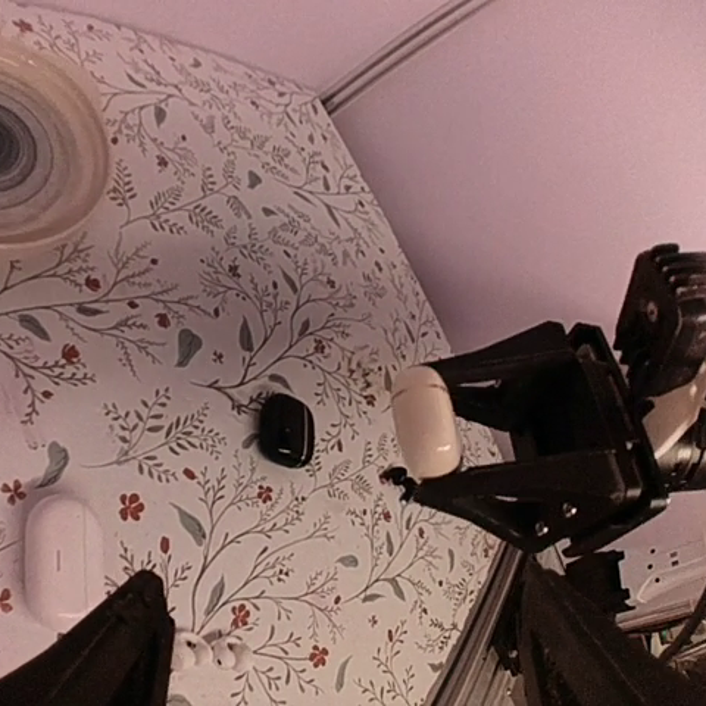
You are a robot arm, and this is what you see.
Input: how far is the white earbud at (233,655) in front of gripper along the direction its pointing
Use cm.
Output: 7.9cm
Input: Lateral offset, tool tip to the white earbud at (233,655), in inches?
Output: 2.4in to the left
